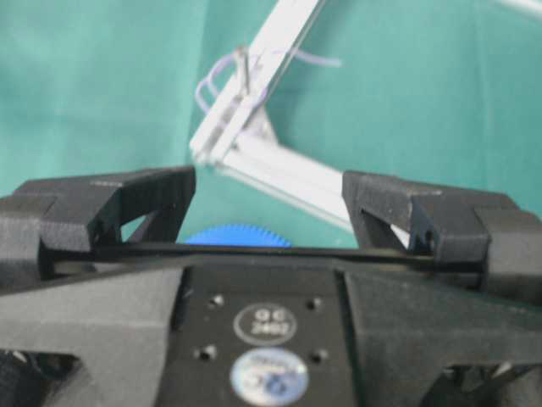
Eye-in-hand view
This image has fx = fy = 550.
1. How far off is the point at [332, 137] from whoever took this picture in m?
0.435m
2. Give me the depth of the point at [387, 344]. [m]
0.088m
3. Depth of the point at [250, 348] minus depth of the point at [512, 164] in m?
-0.374m
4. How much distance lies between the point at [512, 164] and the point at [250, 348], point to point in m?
0.431m
